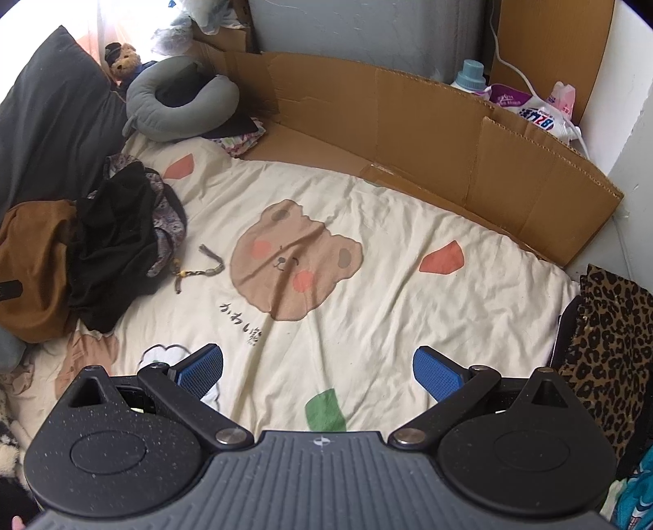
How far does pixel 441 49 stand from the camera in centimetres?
39.2

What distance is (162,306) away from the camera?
474 mm

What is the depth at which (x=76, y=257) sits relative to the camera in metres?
0.430

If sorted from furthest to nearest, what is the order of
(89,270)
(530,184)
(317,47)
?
(317,47)
(89,270)
(530,184)

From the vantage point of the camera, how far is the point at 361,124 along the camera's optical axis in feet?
1.828

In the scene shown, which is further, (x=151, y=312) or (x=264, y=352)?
(x=151, y=312)

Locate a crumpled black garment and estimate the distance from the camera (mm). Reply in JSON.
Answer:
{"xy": [114, 249], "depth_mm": 452}

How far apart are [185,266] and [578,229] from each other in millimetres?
667

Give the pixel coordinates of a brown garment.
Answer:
(33, 265)

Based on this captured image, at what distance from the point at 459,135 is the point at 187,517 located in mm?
523

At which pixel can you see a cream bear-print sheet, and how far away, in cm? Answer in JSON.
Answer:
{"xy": [367, 228], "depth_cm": 50.0}

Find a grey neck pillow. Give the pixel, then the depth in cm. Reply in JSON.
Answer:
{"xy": [172, 106], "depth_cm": 57.2}

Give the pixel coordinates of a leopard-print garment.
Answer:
(612, 347)

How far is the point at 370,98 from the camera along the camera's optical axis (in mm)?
488

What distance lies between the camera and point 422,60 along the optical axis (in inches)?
16.31

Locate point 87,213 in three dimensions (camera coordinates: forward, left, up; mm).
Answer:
(440, 451, 123)

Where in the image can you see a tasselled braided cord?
(210, 272)

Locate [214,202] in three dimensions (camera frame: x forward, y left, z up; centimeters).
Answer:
(55.0, 21.3, 14.4)

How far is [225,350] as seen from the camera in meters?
0.424

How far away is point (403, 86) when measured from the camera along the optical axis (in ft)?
1.382

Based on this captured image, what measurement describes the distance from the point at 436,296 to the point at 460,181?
0.218m

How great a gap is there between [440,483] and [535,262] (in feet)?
1.646
